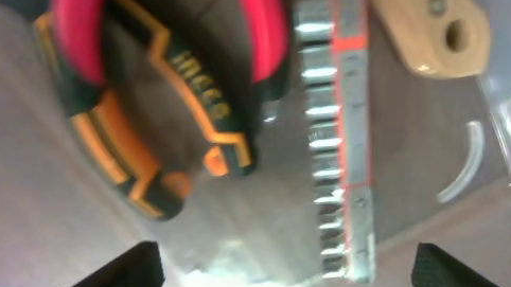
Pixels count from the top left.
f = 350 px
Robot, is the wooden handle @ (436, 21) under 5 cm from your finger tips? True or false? false
